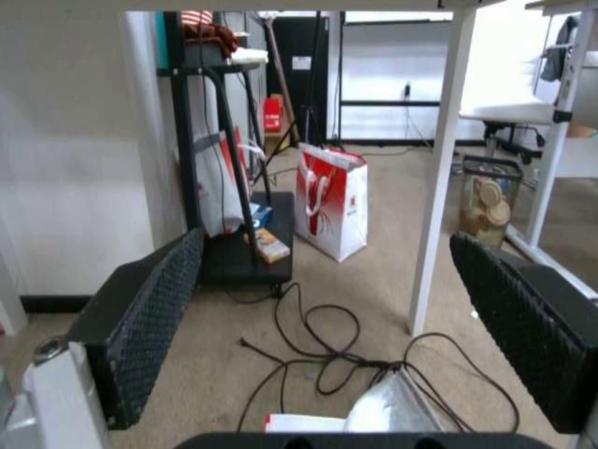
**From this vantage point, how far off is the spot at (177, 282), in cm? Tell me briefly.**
Looking through the camera, the spot at (177, 282) is about 9.7 centimetres away.

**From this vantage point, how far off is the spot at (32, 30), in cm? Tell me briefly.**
Looking through the camera, the spot at (32, 30) is about 74.2 centimetres away.

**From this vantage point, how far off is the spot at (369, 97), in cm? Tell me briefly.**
Looking through the camera, the spot at (369, 97) is about 283.2 centimetres away.

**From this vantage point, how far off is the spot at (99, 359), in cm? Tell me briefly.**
Looking through the camera, the spot at (99, 359) is about 6.6 centimetres away.

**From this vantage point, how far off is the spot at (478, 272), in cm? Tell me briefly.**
Looking through the camera, the spot at (478, 272) is about 10.5 centimetres away.

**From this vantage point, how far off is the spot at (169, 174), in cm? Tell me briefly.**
Looking through the camera, the spot at (169, 174) is about 103.1 centimetres away.

